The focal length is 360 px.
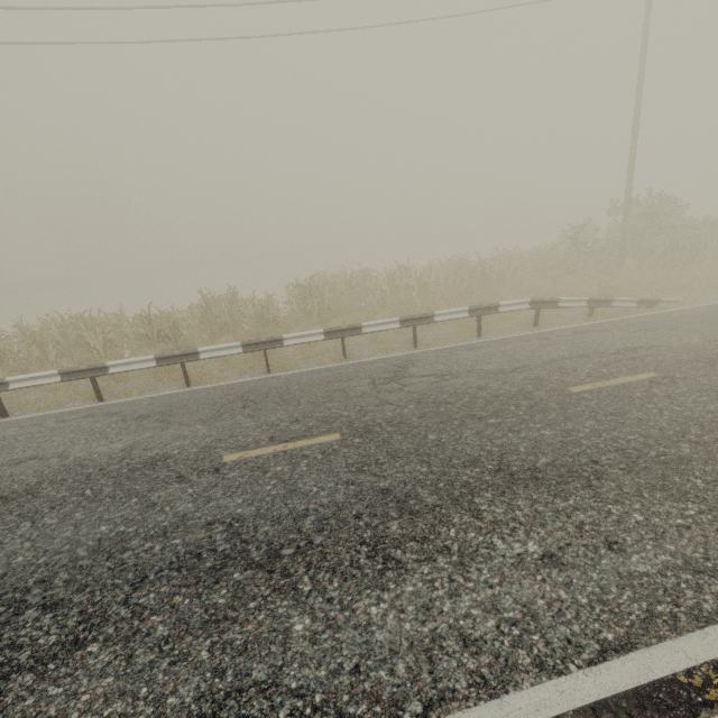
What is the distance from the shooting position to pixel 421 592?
125 inches

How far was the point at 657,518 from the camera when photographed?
12.0ft

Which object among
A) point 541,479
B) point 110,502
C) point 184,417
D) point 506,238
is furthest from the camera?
point 506,238

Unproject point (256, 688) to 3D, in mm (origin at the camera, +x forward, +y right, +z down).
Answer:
(2631, -752, 2413)

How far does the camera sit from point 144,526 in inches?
165

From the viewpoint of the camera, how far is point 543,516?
3801mm

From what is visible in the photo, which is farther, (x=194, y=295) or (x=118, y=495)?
(x=194, y=295)

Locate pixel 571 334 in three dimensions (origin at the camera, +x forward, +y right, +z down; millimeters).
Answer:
(9289, 5501, -624)

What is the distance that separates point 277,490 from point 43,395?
29.6ft

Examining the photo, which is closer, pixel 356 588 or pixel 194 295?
pixel 356 588

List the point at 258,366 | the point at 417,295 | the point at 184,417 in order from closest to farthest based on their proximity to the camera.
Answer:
the point at 184,417 → the point at 258,366 → the point at 417,295

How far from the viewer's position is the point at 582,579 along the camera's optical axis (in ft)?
10.3

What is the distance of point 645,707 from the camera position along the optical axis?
2391mm

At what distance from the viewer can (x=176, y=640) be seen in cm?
299

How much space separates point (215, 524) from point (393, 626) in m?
2.27

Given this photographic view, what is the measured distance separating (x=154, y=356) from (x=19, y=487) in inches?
148

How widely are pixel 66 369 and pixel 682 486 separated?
11062 mm

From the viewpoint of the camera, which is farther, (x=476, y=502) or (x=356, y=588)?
(x=476, y=502)

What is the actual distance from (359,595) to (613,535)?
8.30 feet

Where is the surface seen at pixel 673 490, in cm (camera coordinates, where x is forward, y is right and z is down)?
(396, 347, 145)
